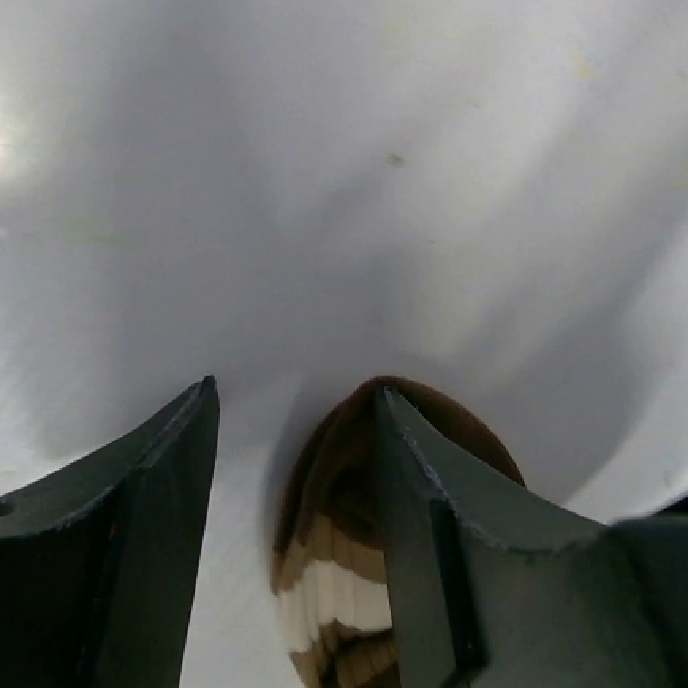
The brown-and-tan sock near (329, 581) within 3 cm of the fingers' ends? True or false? false
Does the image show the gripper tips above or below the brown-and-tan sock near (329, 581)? above
